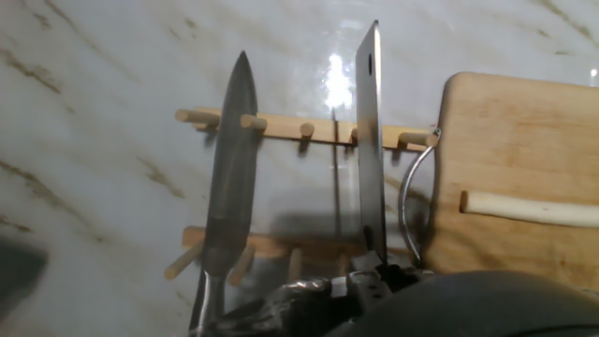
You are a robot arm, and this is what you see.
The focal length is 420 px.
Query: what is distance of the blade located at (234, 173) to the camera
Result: 36.7 centimetres.
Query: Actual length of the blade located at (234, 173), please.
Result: 18.9 centimetres.
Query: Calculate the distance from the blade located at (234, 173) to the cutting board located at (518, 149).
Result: 25.1 centimetres.
